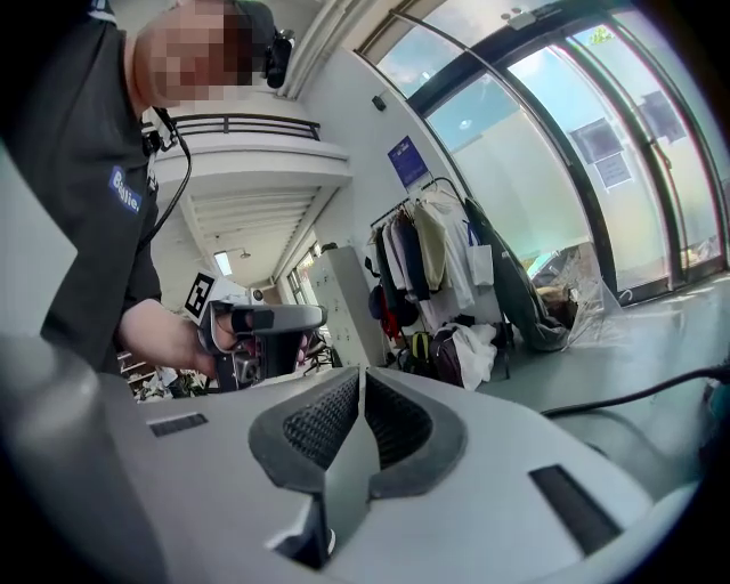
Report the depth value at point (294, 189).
Depth: 223.7 centimetres.

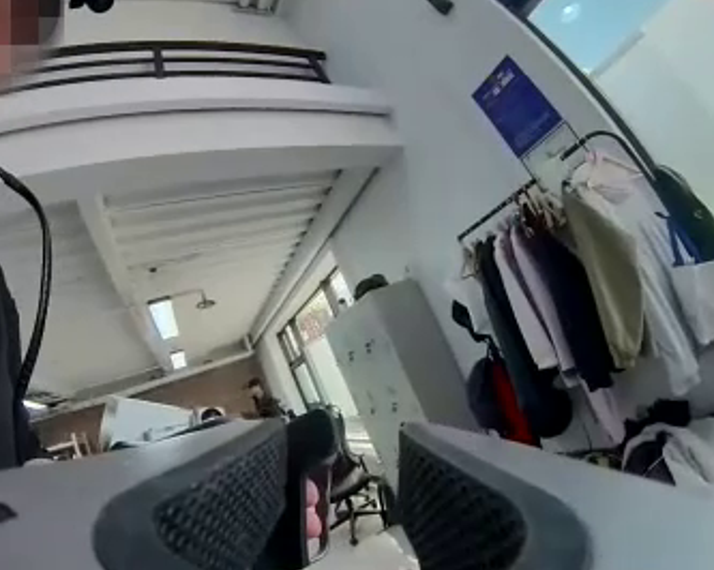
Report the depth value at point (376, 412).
Depth: 236.1 centimetres.

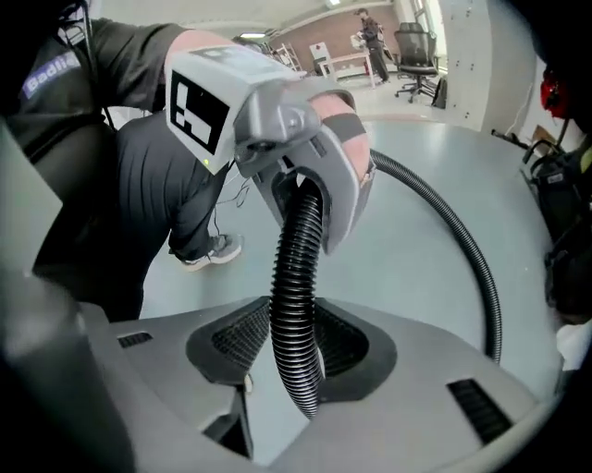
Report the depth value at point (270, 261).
Depth: 44.6 centimetres.

